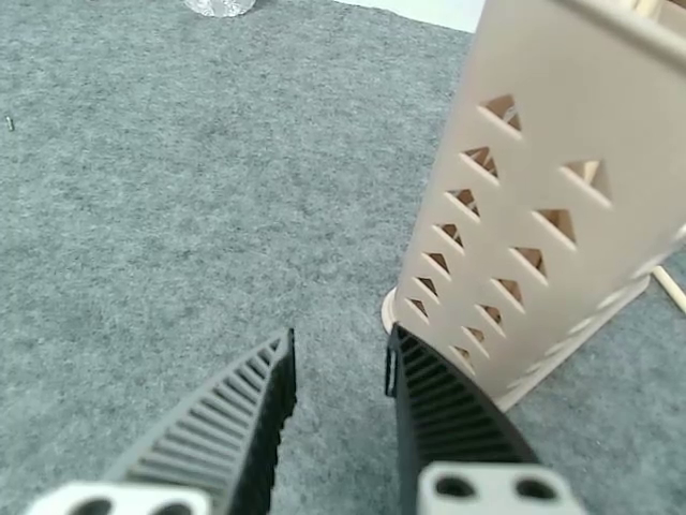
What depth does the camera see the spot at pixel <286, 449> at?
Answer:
That's 6.7 in.
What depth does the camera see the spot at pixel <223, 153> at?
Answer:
That's 9.5 in.
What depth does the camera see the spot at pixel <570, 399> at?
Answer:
That's 7.7 in.
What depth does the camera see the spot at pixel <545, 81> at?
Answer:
That's 3.6 in.
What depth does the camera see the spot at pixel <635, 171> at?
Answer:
That's 3.4 in.
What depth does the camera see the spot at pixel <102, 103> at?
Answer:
That's 9.9 in.
